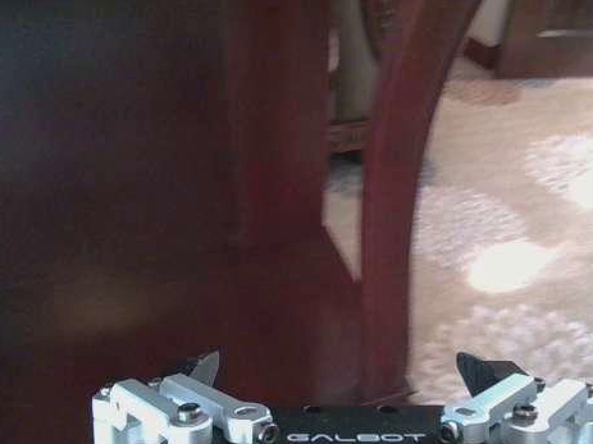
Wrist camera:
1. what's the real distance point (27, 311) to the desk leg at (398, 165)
674 mm
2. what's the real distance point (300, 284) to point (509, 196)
670 mm
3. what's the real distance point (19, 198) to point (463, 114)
1336 mm
